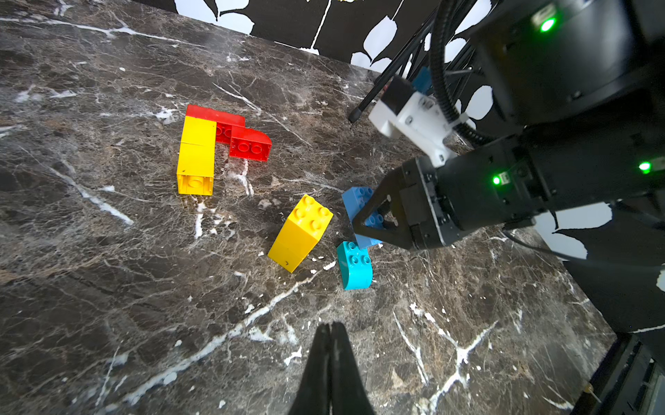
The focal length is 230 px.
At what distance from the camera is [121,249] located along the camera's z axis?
0.645 ft

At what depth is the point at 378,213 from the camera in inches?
10.54

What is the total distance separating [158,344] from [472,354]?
0.34 metres

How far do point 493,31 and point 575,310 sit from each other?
569 mm

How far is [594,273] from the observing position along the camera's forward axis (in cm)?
52.2

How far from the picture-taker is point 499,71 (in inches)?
4.75

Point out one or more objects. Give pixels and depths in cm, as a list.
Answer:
- blue brick (356,200): 26.0 cm
- teal brick (353,265): 25.8 cm

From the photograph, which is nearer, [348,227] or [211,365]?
[211,365]

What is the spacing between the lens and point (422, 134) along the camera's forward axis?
0.667 ft

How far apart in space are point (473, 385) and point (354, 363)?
0.968 feet

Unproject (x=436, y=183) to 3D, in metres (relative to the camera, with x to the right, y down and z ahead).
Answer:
(0.087, -0.014, 0.184)

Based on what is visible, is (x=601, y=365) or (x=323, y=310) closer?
(x=323, y=310)

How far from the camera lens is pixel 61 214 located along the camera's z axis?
192 mm

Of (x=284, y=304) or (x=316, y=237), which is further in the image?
(x=284, y=304)

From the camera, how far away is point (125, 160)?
0.24 metres

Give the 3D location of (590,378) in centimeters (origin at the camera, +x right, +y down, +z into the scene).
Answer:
(40.3, 25.4, 35.5)

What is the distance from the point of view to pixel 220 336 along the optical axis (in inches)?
7.64
